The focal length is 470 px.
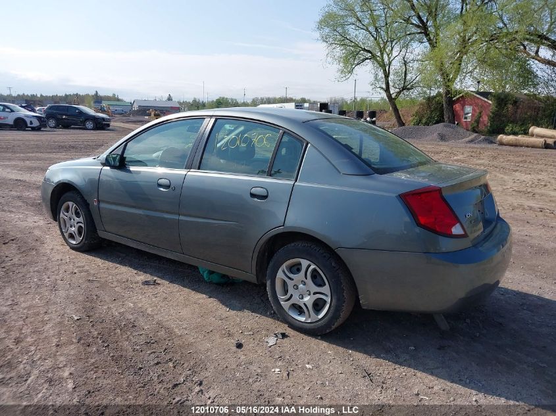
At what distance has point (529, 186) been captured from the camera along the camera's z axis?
1080 centimetres

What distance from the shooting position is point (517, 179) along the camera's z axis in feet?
39.0

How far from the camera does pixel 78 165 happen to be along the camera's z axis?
520 centimetres

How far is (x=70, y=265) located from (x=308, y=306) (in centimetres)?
279

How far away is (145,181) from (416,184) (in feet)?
8.29

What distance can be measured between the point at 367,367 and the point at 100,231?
322cm

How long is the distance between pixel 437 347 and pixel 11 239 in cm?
506

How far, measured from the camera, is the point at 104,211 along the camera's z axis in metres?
4.84

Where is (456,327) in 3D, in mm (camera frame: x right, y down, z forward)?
(1410, 947, 3703)

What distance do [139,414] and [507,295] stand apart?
3374mm

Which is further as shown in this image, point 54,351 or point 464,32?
point 464,32

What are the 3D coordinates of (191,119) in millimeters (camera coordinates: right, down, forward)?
(-811, -829, 4406)

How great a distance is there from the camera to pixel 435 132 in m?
29.1

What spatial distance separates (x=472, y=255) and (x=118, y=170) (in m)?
3.40

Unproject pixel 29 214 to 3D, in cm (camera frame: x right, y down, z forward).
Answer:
(-378, 10, 712)

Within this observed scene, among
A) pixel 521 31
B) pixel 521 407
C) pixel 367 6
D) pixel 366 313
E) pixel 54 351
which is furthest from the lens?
pixel 367 6

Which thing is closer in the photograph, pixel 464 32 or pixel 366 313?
pixel 366 313

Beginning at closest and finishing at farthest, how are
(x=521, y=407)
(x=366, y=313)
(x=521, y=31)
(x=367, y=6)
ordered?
(x=521, y=407), (x=366, y=313), (x=521, y=31), (x=367, y=6)

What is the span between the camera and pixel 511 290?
4.45 m

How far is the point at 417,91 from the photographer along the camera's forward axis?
37.8 metres

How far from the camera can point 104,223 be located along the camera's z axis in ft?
16.1

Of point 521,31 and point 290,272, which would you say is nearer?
point 290,272

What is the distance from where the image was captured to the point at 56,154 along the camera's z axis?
15992 mm
